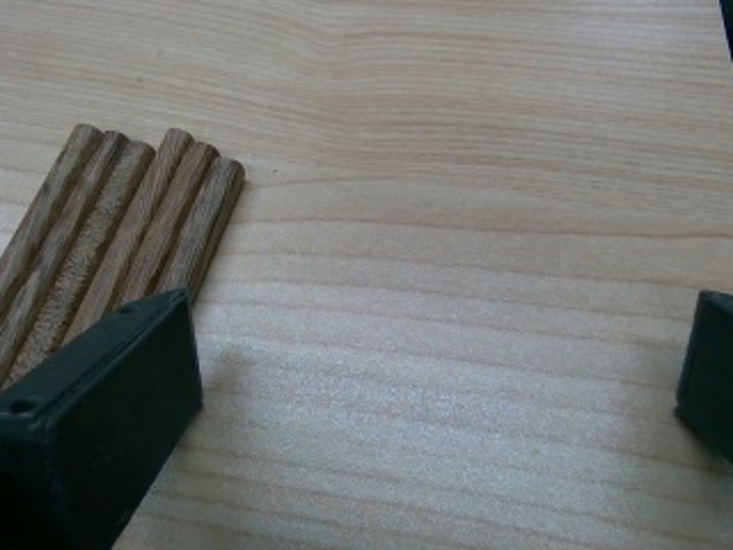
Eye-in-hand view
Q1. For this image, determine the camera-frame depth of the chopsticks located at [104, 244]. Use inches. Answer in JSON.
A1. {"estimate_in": 4.2}

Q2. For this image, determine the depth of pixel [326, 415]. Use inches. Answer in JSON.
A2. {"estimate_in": 3.8}

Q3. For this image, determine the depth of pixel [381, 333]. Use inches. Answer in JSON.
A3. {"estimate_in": 4.0}

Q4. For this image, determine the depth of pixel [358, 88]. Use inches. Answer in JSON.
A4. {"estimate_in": 5.3}

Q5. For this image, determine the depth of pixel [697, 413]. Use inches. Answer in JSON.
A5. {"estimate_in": 3.1}

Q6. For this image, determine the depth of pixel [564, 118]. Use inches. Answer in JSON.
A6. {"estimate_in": 5.0}

